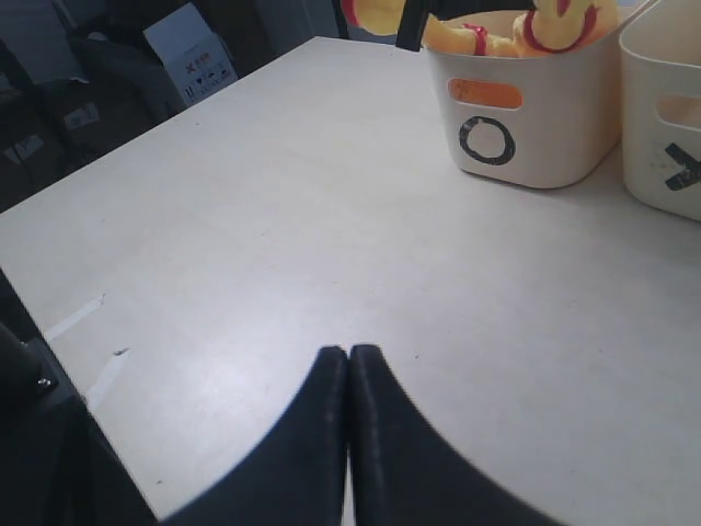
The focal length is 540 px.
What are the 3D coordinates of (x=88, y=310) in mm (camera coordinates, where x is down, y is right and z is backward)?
(77, -285, -595)

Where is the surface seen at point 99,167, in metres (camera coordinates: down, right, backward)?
(-0.122, -0.416, -0.906)

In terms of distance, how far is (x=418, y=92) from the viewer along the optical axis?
796 mm

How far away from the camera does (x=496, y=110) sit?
0.51 meters

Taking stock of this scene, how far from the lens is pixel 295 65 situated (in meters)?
1.04

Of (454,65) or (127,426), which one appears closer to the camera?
(127,426)

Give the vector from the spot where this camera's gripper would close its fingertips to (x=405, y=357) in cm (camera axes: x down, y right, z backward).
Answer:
(6.1, 4.6, -30.8)

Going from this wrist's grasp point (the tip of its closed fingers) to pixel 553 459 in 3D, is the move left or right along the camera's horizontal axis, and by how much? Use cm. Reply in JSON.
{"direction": "right", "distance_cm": 12.8}

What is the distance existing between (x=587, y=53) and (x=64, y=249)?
2.142 ft

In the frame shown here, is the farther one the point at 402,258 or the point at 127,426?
the point at 402,258

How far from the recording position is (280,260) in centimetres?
57.3

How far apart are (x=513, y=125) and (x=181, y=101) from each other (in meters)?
1.45

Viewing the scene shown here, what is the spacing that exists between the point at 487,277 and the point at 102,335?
387 millimetres

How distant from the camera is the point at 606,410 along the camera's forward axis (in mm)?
353

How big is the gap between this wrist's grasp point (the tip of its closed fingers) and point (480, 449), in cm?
27.1

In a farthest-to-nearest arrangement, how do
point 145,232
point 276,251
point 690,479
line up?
point 145,232 → point 276,251 → point 690,479

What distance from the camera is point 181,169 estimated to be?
32.12 inches

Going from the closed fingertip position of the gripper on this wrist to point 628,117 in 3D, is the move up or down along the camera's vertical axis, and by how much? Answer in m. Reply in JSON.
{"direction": "up", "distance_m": 0.133}

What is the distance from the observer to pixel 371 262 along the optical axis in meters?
0.53

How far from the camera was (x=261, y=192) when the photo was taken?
69.5cm

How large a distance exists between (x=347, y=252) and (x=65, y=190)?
1.843 ft

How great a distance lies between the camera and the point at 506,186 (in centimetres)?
56.6

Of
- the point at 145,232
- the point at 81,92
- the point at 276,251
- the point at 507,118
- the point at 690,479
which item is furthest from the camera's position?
the point at 81,92

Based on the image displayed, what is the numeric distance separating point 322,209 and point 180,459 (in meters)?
0.31

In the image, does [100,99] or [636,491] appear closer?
[636,491]

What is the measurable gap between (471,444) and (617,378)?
4.28 inches

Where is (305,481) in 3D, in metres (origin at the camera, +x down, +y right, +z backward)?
(0.030, -0.005, -0.068)
